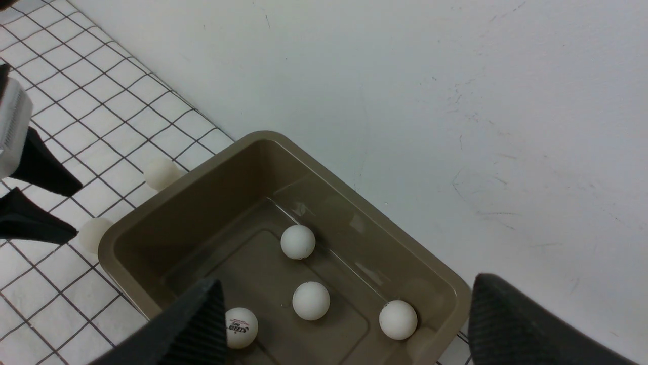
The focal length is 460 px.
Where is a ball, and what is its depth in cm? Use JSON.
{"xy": [297, 237], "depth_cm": 52.3}
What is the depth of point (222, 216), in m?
0.551
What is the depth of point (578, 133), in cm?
27.9
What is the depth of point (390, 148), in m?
0.417
